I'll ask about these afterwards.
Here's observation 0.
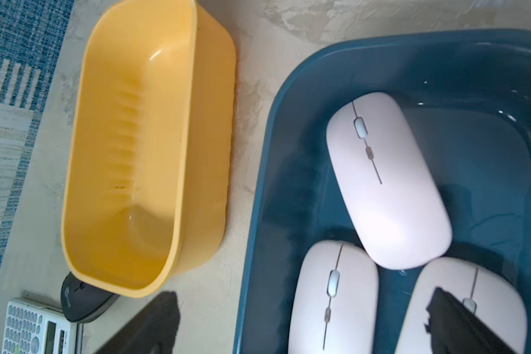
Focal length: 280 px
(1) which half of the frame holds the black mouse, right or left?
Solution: Left.
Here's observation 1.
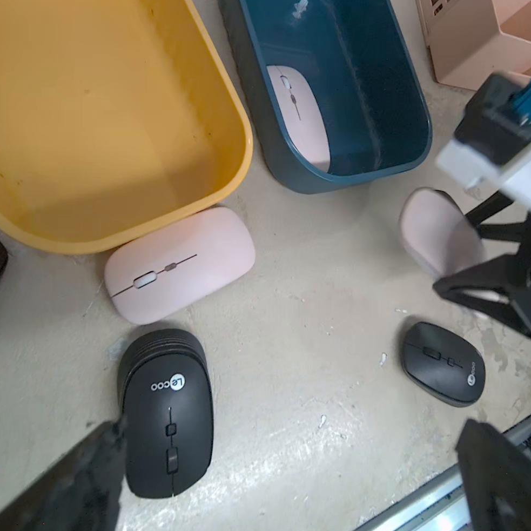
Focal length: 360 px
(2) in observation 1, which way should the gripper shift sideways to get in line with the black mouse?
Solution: Left.
